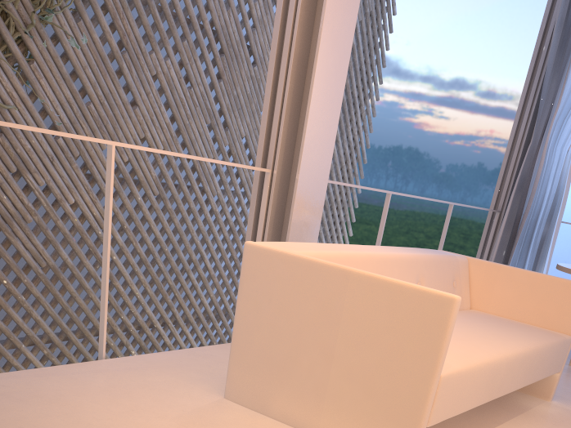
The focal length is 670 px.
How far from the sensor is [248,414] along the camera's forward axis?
145cm

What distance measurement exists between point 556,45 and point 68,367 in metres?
2.63

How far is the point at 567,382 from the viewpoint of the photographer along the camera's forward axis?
7.63 feet

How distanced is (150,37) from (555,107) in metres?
1.93

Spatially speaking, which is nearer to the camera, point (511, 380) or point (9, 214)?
point (511, 380)

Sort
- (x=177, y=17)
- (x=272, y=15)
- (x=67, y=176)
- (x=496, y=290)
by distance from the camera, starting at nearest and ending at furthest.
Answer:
(x=496, y=290) < (x=67, y=176) < (x=177, y=17) < (x=272, y=15)

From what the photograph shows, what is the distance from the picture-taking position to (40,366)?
334 centimetres

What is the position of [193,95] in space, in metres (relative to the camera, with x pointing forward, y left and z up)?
(4.15, 0.49, 0.57)

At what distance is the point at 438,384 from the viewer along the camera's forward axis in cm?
126

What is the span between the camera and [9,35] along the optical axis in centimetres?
313

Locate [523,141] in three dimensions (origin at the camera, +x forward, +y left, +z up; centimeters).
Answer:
(360, -113, 31)

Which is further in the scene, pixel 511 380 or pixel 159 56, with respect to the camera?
pixel 159 56

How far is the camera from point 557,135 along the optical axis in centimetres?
353

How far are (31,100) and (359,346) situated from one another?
2.42 m

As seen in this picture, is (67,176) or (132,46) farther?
(132,46)

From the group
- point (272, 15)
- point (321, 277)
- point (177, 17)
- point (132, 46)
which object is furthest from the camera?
point (272, 15)

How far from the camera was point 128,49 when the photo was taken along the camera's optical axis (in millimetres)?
3710

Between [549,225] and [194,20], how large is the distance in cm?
205

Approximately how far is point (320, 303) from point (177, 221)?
2834 mm

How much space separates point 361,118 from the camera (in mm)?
6096

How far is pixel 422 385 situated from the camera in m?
1.25

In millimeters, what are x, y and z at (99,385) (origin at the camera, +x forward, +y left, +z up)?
(1483, 415, -354)

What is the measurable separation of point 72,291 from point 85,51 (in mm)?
1019
